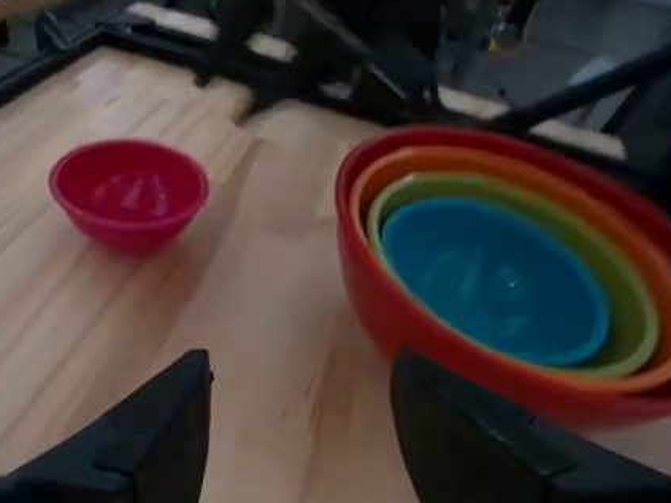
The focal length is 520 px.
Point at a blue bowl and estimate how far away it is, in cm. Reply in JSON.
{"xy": [479, 264], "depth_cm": 39.8}
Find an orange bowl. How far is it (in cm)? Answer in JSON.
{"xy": [413, 161], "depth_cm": 38.9}
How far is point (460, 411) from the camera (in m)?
0.077
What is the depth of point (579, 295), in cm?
35.8
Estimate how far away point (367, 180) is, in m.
0.356
